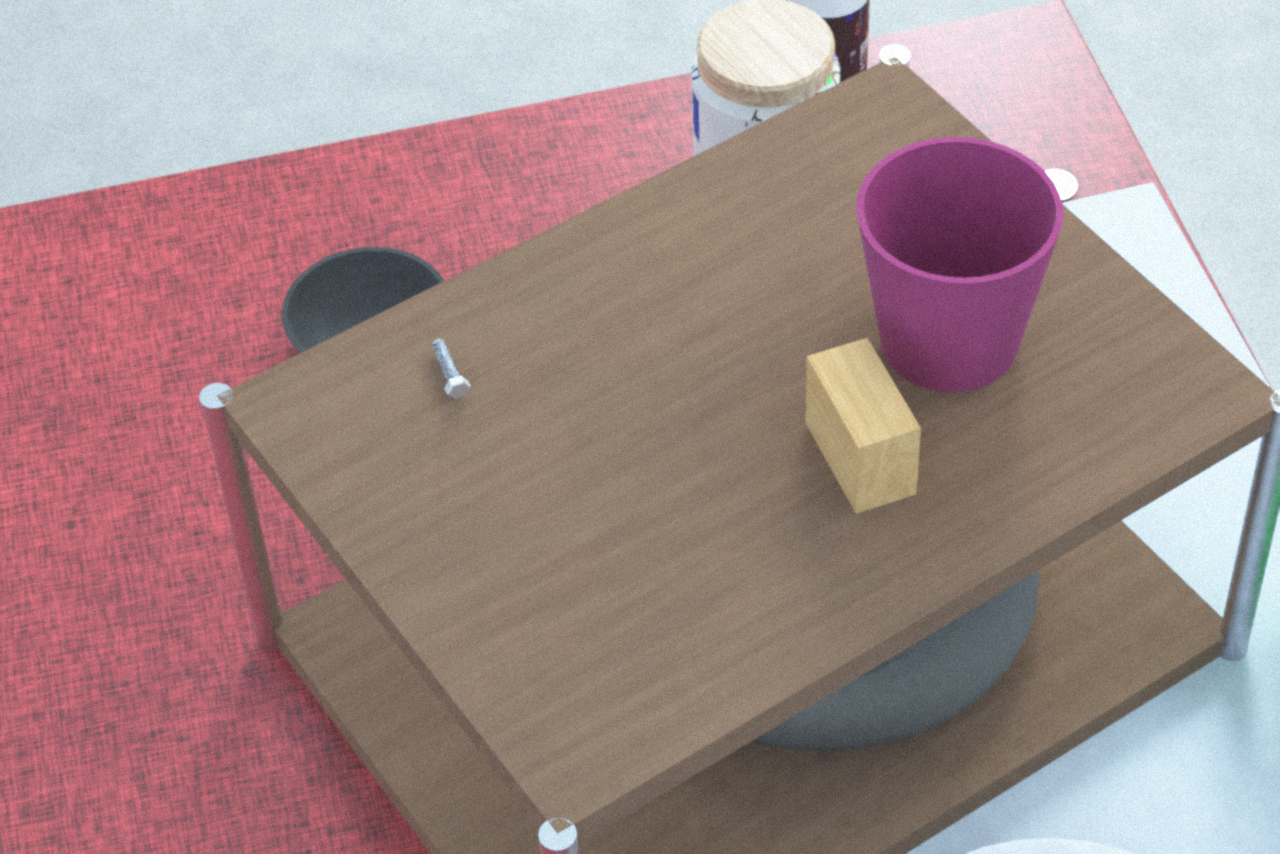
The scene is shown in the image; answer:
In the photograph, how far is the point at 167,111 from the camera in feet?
8.765

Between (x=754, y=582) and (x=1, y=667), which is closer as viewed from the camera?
(x=754, y=582)

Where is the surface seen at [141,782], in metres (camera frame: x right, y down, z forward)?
(-0.233, 0.166, 1.280)

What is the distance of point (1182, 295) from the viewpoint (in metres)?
1.457

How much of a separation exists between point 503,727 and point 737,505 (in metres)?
0.144

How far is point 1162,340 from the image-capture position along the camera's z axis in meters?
1.195

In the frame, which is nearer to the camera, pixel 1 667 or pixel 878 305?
pixel 878 305

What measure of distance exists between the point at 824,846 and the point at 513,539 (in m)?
0.215

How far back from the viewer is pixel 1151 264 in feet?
4.830

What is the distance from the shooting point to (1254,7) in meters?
2.717

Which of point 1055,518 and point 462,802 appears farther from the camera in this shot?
point 462,802

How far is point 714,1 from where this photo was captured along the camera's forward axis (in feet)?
9.021

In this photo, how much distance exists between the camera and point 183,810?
1.269m

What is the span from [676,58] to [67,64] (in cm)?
60.5

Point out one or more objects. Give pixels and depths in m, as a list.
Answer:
- bolt [450, 371]: 1.188 m
- block [862, 425]: 1.114 m

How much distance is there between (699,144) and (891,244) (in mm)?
286

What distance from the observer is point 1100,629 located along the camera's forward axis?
129.8 centimetres

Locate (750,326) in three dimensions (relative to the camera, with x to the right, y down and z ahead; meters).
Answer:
(0.049, -0.044, 1.209)
